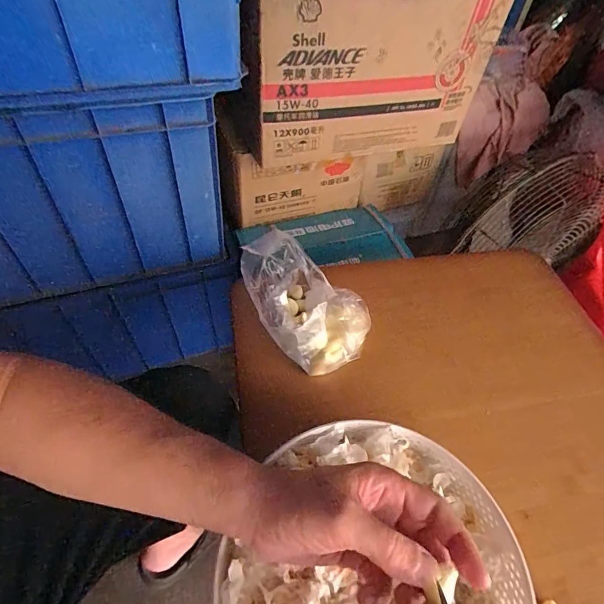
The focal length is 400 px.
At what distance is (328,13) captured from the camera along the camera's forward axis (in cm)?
50.6

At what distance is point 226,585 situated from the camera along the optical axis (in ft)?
0.97

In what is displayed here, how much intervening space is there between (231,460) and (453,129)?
2.258 ft

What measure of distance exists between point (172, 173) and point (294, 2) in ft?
0.93

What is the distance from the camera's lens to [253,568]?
1.022 ft

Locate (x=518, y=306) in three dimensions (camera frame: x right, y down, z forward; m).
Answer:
(0.301, 0.007, 0.558)

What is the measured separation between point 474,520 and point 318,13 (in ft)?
1.97

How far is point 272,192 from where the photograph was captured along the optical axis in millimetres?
772

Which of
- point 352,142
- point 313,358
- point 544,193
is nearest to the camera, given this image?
point 313,358

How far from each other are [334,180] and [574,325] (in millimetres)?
482

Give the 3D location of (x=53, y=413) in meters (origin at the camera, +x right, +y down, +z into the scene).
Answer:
(-0.188, 0.084, 0.303)

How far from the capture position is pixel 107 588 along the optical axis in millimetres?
693

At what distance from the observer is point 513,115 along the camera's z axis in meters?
1.02

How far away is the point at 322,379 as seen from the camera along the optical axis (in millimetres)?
466

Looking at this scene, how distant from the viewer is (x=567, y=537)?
0.38 metres

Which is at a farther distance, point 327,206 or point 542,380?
point 327,206

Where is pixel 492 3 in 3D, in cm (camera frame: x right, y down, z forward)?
(26.5, -41.7, 55.8)

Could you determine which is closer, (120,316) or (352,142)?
(352,142)

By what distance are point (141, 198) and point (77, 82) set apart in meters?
0.19

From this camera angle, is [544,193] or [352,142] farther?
[544,193]

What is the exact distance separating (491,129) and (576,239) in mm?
364

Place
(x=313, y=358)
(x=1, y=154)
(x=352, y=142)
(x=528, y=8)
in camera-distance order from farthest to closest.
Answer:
(x=528, y=8) > (x=352, y=142) > (x=1, y=154) > (x=313, y=358)

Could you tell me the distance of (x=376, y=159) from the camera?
2.671 feet
